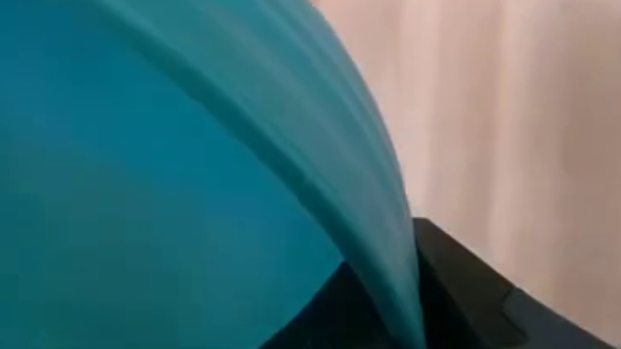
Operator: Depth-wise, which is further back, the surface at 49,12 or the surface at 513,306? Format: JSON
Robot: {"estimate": "surface at 49,12"}
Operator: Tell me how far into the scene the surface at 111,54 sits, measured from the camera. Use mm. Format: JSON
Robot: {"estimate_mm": 123}
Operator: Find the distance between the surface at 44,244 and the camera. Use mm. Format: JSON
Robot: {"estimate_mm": 145}
